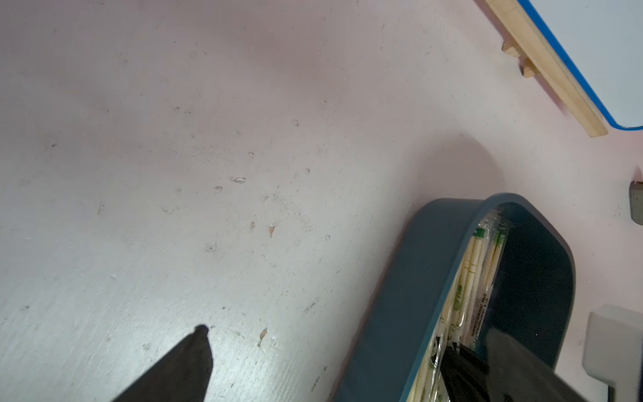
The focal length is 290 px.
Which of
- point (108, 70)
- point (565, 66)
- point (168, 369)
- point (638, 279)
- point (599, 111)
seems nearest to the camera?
point (168, 369)

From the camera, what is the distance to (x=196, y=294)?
17.0cm

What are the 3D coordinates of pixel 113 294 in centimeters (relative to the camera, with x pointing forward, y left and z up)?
(15.4, 10.1, -4.2)

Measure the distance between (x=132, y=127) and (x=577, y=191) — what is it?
46.1 centimetres

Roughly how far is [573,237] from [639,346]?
29.5 cm

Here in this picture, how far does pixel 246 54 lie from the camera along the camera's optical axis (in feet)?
0.538

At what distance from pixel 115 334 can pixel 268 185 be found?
102 millimetres

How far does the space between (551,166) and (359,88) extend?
0.267 metres

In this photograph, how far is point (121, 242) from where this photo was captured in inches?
5.99

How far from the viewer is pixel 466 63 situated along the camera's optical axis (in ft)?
0.775

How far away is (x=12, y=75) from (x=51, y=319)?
0.100 meters

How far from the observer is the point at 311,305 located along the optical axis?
20.1 cm

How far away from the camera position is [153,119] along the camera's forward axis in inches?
5.92

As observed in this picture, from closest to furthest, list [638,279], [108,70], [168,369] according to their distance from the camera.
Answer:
[168,369] → [108,70] → [638,279]

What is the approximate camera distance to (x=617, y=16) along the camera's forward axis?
191 mm

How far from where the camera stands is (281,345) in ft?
0.641

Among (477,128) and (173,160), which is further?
(477,128)

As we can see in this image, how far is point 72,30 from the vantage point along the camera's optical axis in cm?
13.4

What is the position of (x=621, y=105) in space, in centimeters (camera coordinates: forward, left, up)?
(25.9, -29.4, 8.7)

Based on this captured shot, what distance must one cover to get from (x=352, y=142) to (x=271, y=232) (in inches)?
3.05

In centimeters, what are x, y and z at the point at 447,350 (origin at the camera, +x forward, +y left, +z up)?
(22.2, -9.7, -10.6)

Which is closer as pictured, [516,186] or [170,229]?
[170,229]
